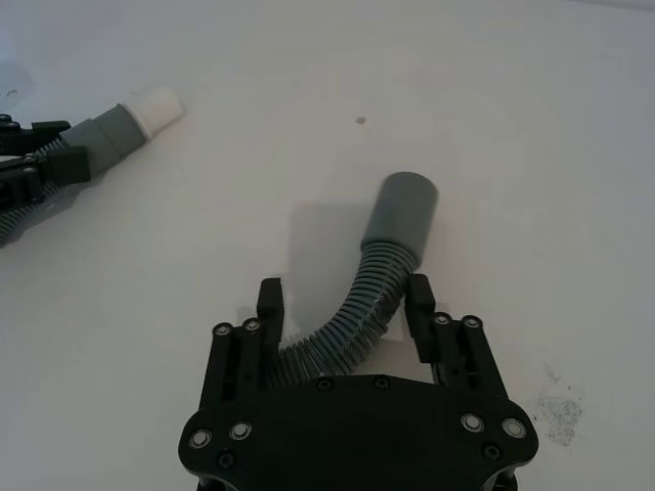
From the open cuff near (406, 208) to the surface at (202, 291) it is 4 in.
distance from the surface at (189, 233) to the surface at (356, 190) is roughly 3 in
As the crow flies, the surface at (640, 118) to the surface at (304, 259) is 7 in.
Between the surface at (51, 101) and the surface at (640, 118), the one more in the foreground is the surface at (640, 118).
